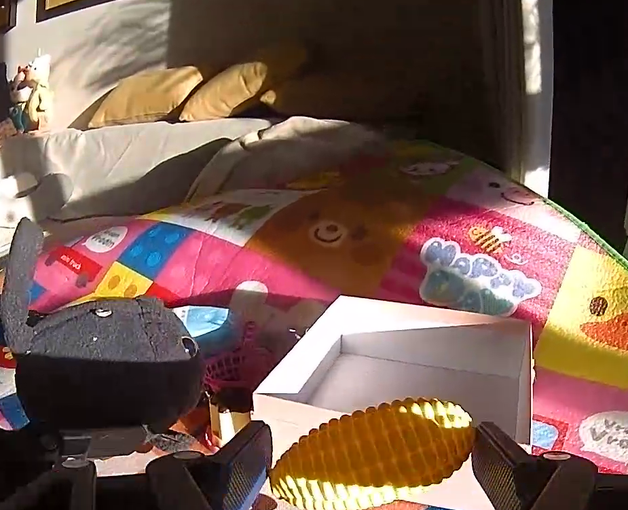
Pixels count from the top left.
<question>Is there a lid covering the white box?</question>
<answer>No, the box is open at the top.</answer>
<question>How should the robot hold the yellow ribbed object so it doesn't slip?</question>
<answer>Grip it firmly but gently from both sides, keeping it steady as it moves.</answer>
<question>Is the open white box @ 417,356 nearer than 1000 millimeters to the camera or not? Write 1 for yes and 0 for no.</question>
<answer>1</answer>
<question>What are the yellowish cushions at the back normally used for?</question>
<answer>Resting or leaning on</answer>
